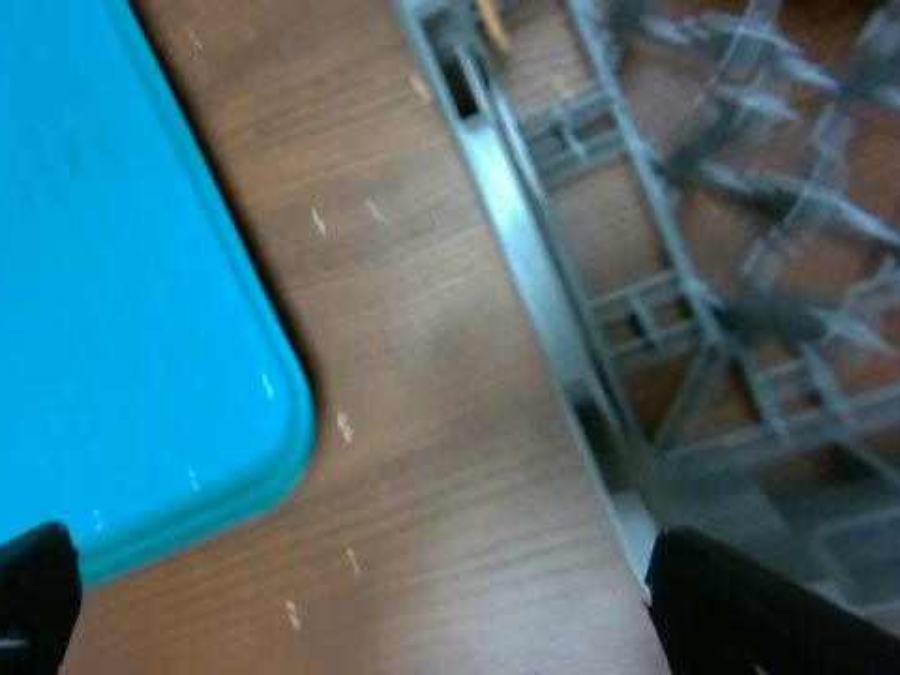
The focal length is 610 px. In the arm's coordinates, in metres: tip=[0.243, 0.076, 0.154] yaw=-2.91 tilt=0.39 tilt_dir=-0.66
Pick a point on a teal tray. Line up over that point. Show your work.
Teal tray: at (34, 366)
Spot straight below the gripper: (463, 370)
Offset right in the image ~ -0.217 m
Offset up in the image ~ -0.010 m
Image right, in the arm's axes = (cos(yaw), sin(yaw)) = (cos(-2.91), sin(-2.91)) = (-0.973, -0.230)
Image up, in the arm's axes = (-sin(yaw), cos(yaw)) = (0.230, -0.973)
Move = offset right * image right + offset up * image up = -0.217 * (-0.973, -0.230) + (-0.010) * (0.230, -0.973) = (0.209, 0.060) m
Goal = tip + move = (0.243, 0.076) + (0.209, 0.060) = (0.452, 0.136) m
Length of the move = sqrt(0.209**2 + 0.060**2) = 0.217 m
Lined up before the move (within 0.02 m)? 0.217 >= 0.02, so no
